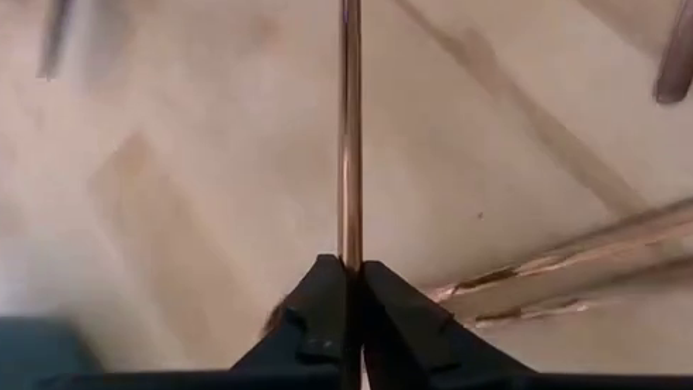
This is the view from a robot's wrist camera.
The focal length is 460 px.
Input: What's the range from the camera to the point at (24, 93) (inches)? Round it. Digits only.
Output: 11
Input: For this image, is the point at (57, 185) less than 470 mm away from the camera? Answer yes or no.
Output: yes
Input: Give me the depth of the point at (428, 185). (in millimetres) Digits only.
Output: 199
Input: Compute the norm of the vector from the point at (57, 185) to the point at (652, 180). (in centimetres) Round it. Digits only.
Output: 30
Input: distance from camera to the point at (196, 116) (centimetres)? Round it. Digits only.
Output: 24
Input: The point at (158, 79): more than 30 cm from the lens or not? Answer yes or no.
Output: no
